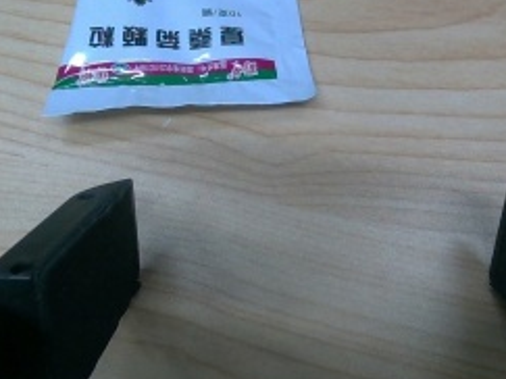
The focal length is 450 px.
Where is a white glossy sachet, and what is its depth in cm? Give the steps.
Pixel: (180, 26)
Endpoints: (71, 27), (298, 15)
Span in the image = √((298 − 71)² + (27 − 15)²) = 227 px
Physical span ≈ 6.6 cm
Distance from the camera = focal length × physical span ÷ span in the image = 450 × 6.6 ÷ 227 = 13.1 cm
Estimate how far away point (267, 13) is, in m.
0.136
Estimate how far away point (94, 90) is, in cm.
11.8
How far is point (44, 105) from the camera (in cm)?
12.4
